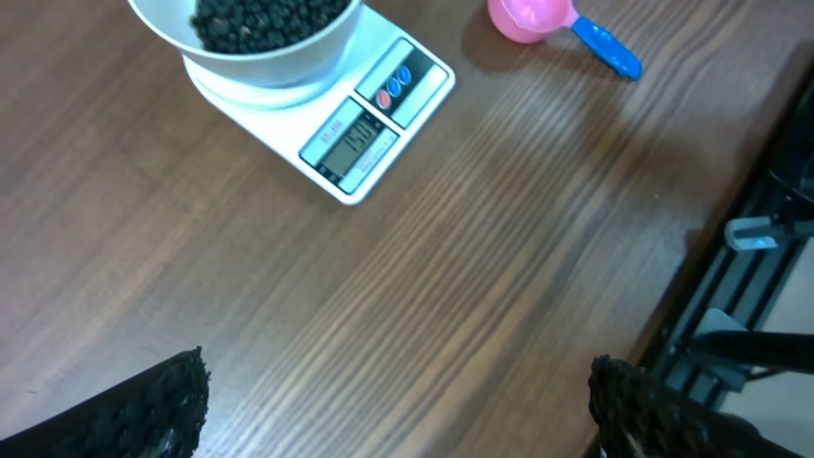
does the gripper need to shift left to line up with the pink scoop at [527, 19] no
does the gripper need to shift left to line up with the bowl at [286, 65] yes
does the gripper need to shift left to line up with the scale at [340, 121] yes
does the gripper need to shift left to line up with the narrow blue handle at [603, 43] no
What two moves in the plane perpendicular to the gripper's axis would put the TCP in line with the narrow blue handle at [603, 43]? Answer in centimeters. The gripper should go 17.4 cm to the right and 6.1 cm up.
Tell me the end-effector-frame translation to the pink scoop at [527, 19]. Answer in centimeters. Using the gripper's own axes, the move from the fingertips to the pink scoop at [527, 19] is 10.1 cm to the right, 7.9 cm up and 32.0 cm forward.
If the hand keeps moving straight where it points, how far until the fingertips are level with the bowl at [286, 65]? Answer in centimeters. About 22.3 cm, forward only.
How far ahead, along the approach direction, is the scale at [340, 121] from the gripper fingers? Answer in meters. I'd say 0.269 m.
